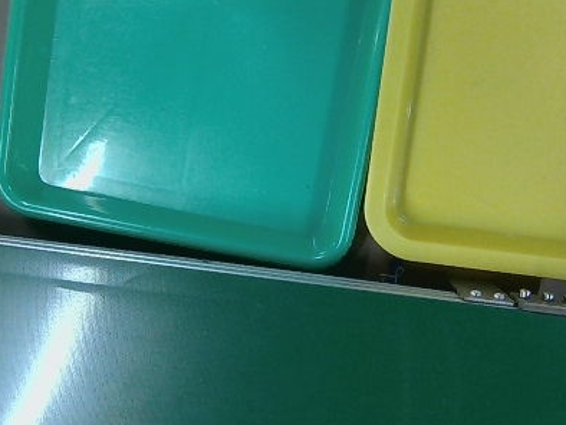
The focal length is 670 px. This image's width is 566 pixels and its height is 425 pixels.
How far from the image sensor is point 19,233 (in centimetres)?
50.8

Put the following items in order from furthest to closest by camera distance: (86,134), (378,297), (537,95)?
(86,134) > (537,95) > (378,297)

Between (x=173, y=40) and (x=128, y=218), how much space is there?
0.423 ft

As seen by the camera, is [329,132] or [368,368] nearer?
[368,368]

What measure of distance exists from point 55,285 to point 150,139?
123mm

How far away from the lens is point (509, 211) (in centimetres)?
47.0

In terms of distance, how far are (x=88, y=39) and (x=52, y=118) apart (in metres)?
0.062

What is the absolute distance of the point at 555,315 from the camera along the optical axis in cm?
40.5

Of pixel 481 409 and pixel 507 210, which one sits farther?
pixel 507 210

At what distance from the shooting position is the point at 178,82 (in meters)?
0.482

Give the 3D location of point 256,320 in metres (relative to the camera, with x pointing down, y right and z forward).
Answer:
(0.069, -0.017, 0.425)

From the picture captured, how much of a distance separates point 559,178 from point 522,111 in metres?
0.055

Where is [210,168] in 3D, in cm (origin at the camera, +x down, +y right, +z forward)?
(-3.1, -5.2, 48.7)

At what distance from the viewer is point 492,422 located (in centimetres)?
41.8

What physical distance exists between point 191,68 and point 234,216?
0.355 ft

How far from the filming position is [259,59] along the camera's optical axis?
1.558ft

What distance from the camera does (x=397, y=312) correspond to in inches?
16.34

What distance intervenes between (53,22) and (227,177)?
161 mm

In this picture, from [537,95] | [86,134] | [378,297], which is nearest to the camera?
[378,297]

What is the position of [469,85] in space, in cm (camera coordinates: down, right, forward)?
(-8.8, 12.9, 46.3)

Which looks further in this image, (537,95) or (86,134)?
(86,134)

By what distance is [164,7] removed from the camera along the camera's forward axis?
0.477 meters

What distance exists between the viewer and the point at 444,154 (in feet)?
1.541
